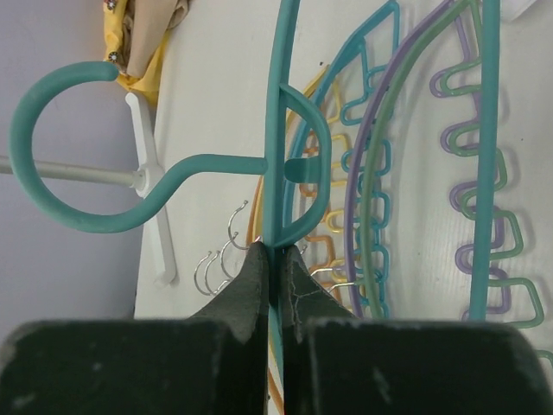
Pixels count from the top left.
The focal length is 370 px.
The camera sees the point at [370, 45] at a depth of 35 centimetres.
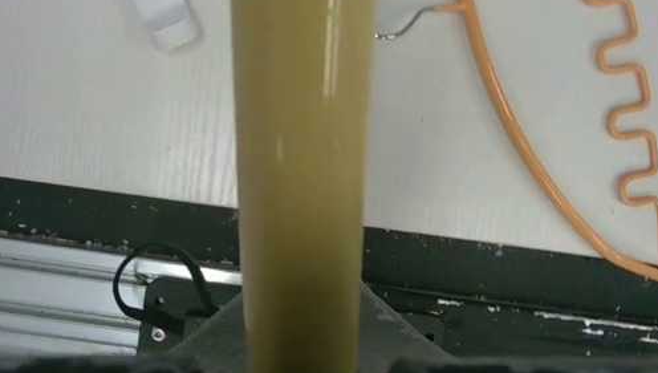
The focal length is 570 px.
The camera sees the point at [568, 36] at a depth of 40 centimetres.
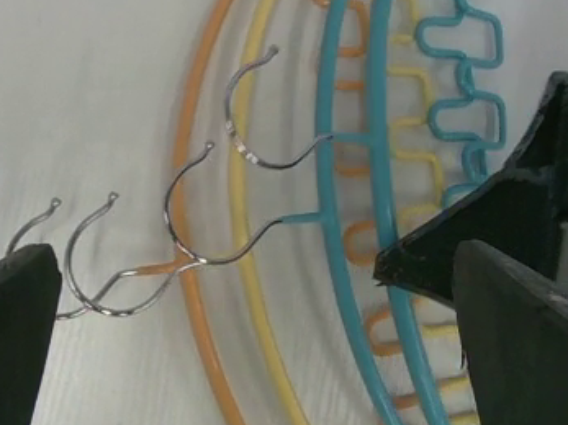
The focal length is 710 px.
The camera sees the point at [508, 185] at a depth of 27 centimetres.
